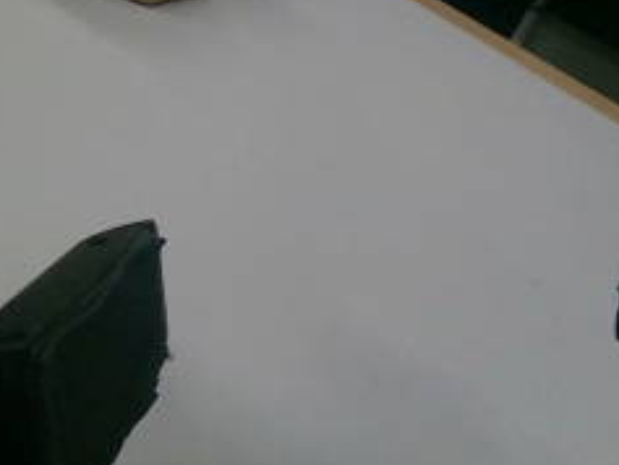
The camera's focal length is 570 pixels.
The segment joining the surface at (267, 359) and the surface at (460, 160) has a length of 15.9 centimeters.
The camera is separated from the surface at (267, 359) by 16.8 centimeters.
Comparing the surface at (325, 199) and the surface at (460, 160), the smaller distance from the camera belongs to the surface at (325, 199).
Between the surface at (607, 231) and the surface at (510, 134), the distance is 7.6 centimeters.
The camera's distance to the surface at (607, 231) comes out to 27.7 centimeters.
